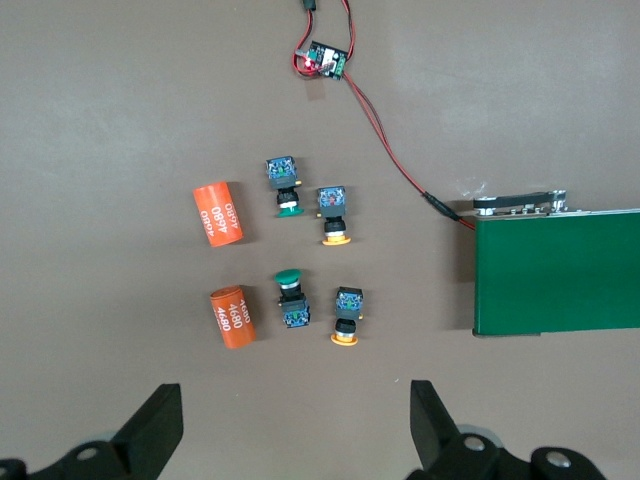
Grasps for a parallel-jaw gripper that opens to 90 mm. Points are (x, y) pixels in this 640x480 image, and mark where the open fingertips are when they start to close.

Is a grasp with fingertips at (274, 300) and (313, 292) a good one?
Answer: Yes

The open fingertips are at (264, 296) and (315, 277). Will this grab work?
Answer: Yes

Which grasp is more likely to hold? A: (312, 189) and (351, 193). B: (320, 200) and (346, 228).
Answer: A

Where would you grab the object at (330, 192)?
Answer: [[314, 216], [352, 212]]

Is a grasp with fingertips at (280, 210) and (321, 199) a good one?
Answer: No

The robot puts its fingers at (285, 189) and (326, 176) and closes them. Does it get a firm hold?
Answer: No

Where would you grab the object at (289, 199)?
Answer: [[267, 190], [308, 180]]

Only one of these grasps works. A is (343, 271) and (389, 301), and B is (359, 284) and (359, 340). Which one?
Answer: B

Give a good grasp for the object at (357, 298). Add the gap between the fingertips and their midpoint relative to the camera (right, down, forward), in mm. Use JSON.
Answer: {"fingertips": [[328, 310], [368, 315]], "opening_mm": 58, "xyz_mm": [37, 100, 563]}

